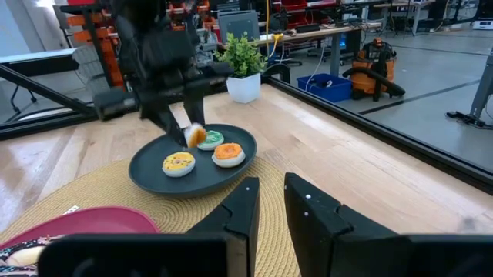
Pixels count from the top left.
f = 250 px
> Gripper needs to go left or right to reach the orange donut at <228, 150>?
Left.
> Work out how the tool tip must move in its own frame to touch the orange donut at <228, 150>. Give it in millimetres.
40 millimeters to the left / 94 millimeters down / 258 millimeters forward.
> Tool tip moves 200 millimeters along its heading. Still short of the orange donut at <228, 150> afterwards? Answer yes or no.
Yes.
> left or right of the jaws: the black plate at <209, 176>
Left.
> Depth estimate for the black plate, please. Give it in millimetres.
358 millimeters.
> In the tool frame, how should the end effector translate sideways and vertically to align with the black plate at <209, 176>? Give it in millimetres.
65 millimeters to the left / 119 millimeters down.
